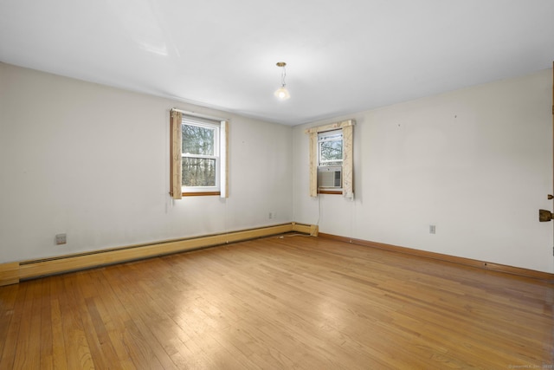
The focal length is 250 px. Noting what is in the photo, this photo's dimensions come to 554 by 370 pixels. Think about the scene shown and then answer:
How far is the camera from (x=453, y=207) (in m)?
3.70

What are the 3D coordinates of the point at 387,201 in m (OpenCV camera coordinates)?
(1.94, 0.29, 4.43)

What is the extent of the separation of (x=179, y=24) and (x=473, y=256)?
14.8 ft

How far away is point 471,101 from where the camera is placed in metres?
3.55

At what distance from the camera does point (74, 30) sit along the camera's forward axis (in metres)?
2.29

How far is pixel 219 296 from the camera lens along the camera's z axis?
2.53m

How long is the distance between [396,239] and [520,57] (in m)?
2.87

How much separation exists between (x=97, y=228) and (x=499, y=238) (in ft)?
17.7

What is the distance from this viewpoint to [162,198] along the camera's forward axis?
4031mm

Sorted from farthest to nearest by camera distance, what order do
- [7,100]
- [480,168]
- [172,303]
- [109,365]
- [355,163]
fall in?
[355,163], [480,168], [7,100], [172,303], [109,365]

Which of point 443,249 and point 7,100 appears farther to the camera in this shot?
point 443,249

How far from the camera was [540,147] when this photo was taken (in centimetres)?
306

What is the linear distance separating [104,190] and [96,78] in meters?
1.47

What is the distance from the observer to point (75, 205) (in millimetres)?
3279

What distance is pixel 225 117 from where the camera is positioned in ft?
15.9

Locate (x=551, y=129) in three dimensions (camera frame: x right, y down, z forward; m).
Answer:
(3.26, -0.66, 2.98)

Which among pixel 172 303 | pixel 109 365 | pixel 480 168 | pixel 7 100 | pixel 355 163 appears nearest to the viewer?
pixel 109 365

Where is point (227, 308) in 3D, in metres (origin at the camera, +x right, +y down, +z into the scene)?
(-0.45, 1.12, 2.28)

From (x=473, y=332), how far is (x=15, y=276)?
14.8ft

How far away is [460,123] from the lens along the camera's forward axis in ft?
11.9

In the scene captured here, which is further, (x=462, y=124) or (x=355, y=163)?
(x=355, y=163)

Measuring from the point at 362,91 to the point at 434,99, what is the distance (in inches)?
46.4

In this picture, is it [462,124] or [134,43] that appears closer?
[134,43]
